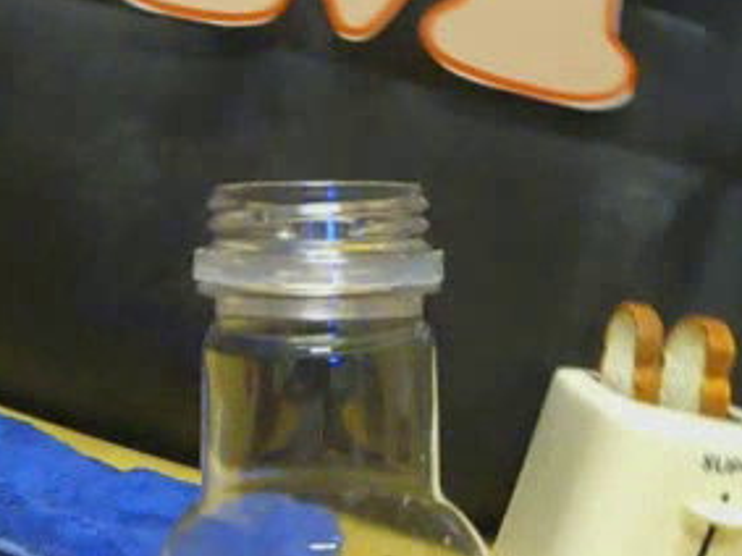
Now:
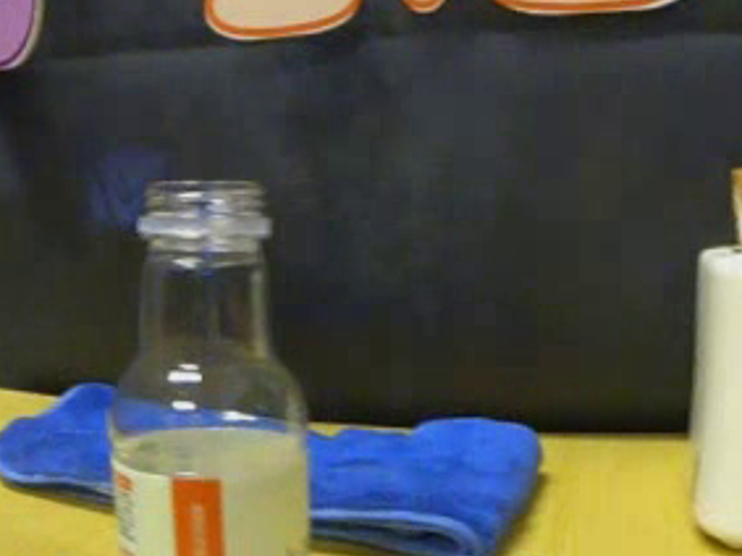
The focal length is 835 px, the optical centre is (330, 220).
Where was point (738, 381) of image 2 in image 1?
[598, 526]
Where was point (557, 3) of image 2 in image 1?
[487, 73]
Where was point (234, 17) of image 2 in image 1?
out of view
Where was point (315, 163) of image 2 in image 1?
[171, 162]
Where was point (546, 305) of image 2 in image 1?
hidden
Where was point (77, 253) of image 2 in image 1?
out of view
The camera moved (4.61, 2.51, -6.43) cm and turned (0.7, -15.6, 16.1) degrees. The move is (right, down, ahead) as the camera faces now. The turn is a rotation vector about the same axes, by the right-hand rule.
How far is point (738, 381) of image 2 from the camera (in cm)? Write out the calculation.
Same point in image 1: (598, 526)
Lens distortion: too large to triangulate
Depth ≈ 36.6 cm
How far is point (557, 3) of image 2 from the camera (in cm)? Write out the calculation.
Same point in image 1: (487, 73)
Lens distortion: too large to triangulate
Depth ≈ 55.7 cm
